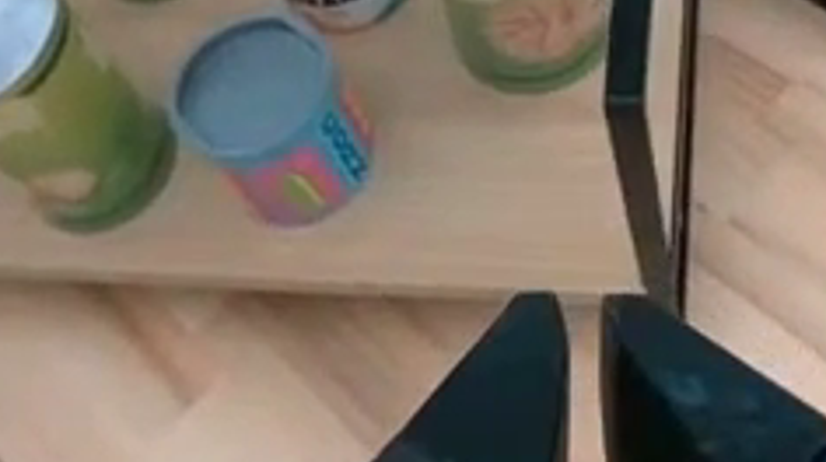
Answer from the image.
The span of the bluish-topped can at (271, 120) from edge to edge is 57 millimeters.
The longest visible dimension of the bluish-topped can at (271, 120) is 82 millimeters.
